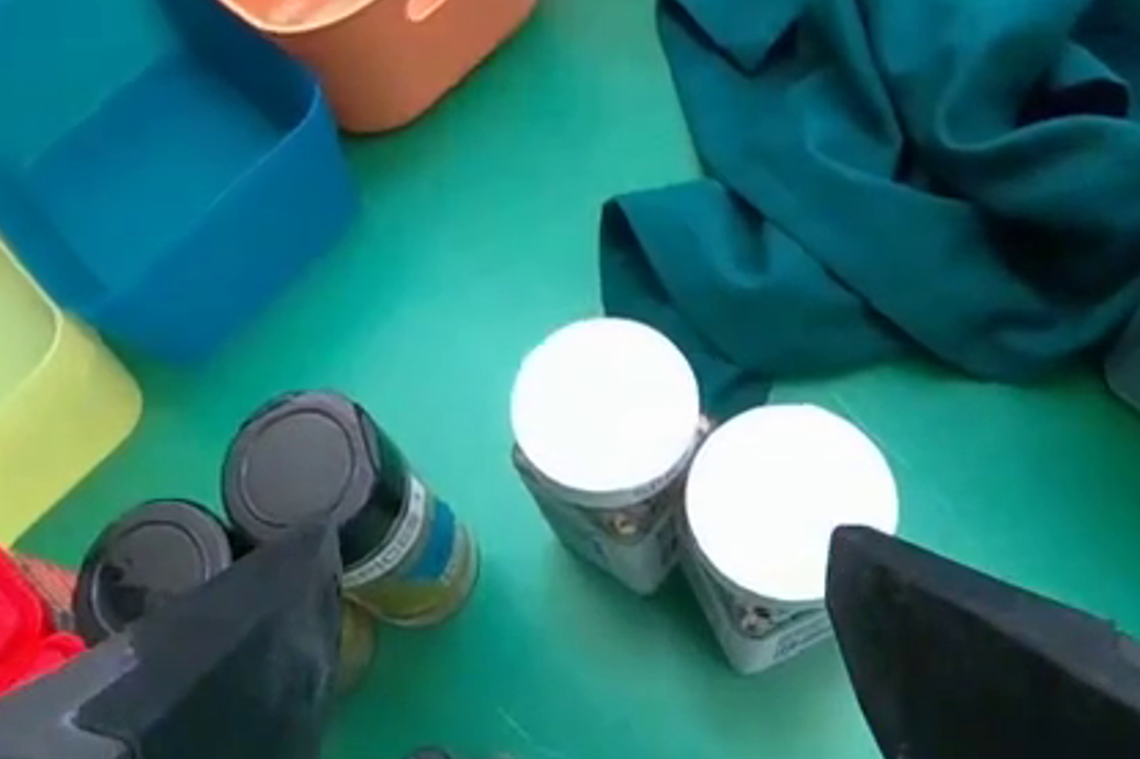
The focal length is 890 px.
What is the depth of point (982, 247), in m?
0.290
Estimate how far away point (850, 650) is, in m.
0.102
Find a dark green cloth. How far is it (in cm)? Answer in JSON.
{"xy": [968, 97], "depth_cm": 27.8}
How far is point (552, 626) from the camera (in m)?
0.303
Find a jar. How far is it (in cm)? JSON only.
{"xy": [601, 401], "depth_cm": 21.5}
